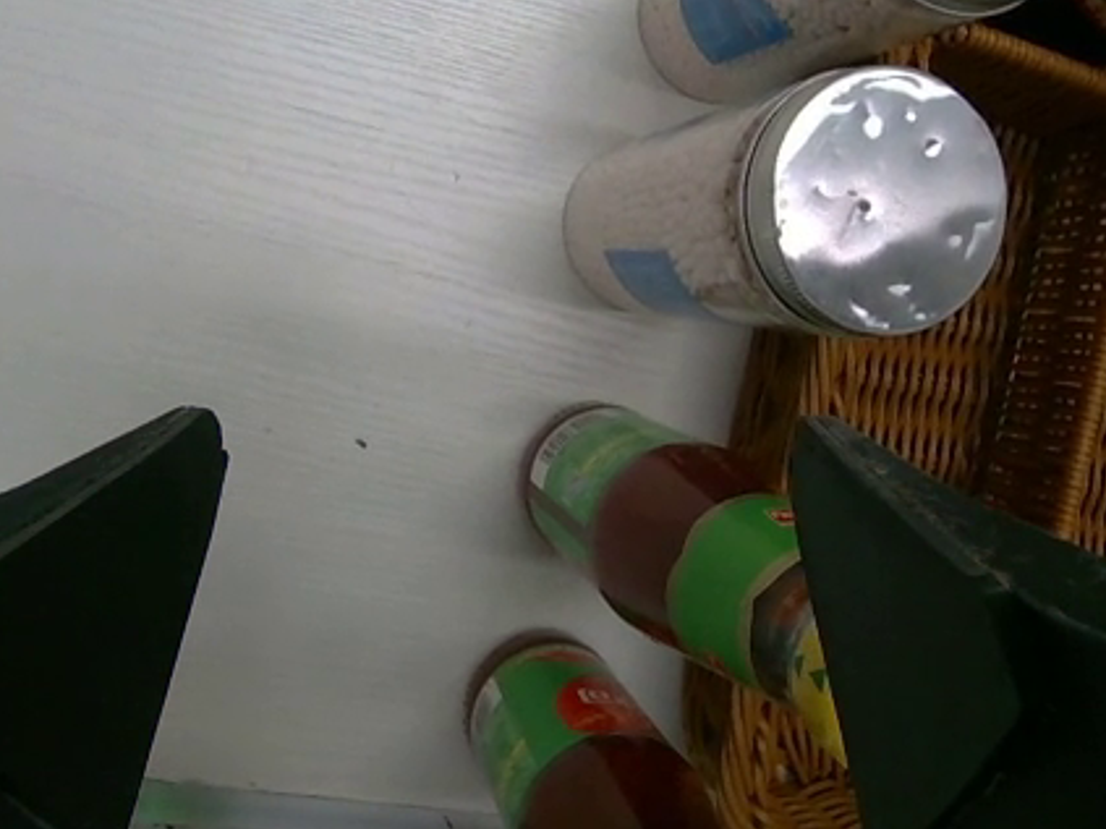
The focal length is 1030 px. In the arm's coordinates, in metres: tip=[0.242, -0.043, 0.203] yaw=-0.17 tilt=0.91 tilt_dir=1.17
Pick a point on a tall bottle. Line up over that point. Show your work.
Tall bottle: pixel (670, 521)
Spot straight below the gripper: (358, 364)
Gap right in the image ≈ 0.059 m
Gap up in the image ≈ -0.031 m
Image right, in the arm's axes = (cos(yaw), sin(yaw)) = (cos(-0.17), sin(-0.17)) = (0.986, -0.169)
Image up, in the arm's axes = (-sin(yaw), cos(yaw)) = (0.169, 0.986)
Move = gap right * image right + gap up * image up = 0.059 * (0.986, -0.169) + (-0.031) * (0.169, 0.986) = (0.053, -0.041) m
Target = tip + move = (0.242, -0.043) + (0.053, -0.041) = (0.295, -0.084) m
Length of the move = sqrt(0.053^2 + (-0.041)^2) = 0.067 m
Lined up before the move (within 0.02 m)? 0.067 >= 0.02, so no
